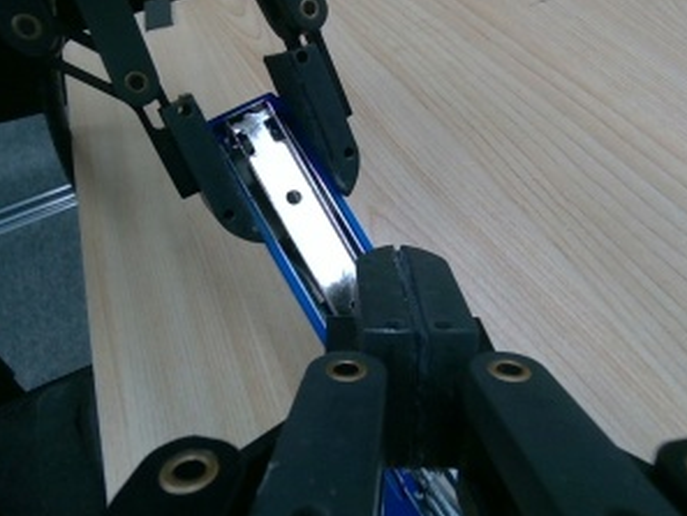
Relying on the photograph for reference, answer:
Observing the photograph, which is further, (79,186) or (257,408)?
(79,186)

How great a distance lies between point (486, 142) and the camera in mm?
241

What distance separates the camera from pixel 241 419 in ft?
0.568

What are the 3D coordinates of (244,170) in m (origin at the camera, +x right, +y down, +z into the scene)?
(-0.027, -0.024, 0.136)

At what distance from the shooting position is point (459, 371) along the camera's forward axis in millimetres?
76

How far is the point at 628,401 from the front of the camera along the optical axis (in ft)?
0.517

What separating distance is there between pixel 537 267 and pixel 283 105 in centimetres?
11.6

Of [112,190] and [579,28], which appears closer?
[112,190]

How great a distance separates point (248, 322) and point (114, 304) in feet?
0.202

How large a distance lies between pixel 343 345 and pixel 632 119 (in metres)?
0.221

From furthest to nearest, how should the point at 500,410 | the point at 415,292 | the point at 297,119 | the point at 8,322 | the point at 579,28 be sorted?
the point at 8,322 → the point at 579,28 → the point at 297,119 → the point at 415,292 → the point at 500,410

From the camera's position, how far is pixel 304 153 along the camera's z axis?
139 millimetres

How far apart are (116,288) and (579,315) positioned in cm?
18.7

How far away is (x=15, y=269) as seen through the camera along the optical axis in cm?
113.6

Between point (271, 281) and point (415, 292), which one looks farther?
point (271, 281)

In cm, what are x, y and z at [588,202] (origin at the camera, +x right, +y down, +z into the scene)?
(10.3, -2.3, 20.9)

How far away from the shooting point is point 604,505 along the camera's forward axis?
1.84 inches

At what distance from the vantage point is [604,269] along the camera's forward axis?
188mm

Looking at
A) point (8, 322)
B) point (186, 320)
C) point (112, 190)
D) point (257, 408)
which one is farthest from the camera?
point (8, 322)

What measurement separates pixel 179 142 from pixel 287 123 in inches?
1.24

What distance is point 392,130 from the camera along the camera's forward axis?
257 mm

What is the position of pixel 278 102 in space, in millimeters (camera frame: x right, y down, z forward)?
(-18, -43, 141)

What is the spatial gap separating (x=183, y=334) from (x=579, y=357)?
14.6cm
